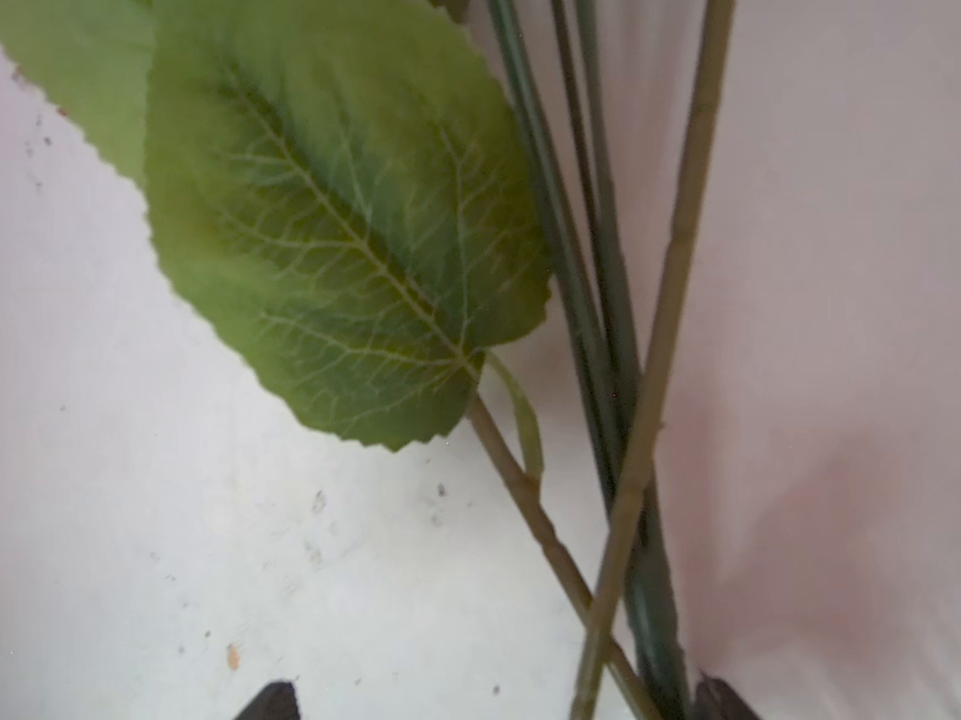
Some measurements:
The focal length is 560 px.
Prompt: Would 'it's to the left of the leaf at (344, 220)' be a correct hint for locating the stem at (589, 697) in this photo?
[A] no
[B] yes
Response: A

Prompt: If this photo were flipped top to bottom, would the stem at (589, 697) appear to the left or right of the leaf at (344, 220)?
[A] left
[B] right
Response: B

